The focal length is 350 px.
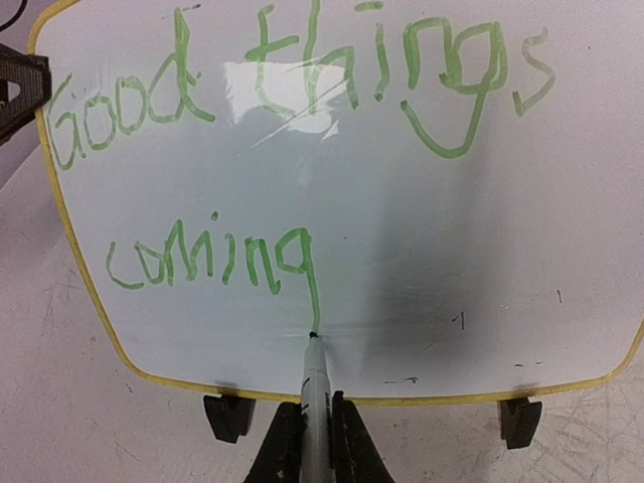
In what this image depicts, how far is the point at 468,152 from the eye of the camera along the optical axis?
0.339 feet

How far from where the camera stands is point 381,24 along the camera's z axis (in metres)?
0.09

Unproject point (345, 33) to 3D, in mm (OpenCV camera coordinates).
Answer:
(10, -65, 95)

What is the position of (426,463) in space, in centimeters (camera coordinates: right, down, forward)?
(6.1, 12.0, 15.4)

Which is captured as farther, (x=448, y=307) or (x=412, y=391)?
(x=412, y=391)

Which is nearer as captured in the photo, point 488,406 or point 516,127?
point 516,127

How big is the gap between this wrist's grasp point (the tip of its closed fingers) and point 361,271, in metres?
0.06

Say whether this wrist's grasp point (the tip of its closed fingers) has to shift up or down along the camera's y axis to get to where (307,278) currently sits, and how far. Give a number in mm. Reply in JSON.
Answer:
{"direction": "up", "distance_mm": 37}

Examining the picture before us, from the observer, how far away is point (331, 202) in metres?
0.12

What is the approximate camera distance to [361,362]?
14.7 centimetres

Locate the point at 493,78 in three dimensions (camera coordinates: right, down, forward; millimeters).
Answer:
(57, -51, 92)

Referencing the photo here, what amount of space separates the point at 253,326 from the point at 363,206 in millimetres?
73

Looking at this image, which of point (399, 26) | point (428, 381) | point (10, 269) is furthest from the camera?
point (10, 269)

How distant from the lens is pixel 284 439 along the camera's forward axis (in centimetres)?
7.3

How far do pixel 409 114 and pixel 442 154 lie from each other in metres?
0.02

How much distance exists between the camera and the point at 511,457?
144 mm

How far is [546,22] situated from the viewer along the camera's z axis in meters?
0.08

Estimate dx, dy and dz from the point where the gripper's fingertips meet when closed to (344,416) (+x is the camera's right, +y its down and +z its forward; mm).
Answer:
(6, -6, -12)

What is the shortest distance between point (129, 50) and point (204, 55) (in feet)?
0.11

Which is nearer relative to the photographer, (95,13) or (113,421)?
(95,13)

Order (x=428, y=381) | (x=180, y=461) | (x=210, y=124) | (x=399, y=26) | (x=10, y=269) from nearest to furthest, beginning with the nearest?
(x=399, y=26) → (x=210, y=124) → (x=428, y=381) → (x=180, y=461) → (x=10, y=269)

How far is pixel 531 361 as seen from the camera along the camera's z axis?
133 mm

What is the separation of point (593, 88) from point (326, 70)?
0.09 metres

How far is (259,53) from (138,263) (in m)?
0.10

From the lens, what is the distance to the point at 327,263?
0.13 m

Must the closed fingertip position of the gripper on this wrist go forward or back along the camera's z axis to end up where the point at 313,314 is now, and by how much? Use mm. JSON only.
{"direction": "forward", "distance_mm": 46}

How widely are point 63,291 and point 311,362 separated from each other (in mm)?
279
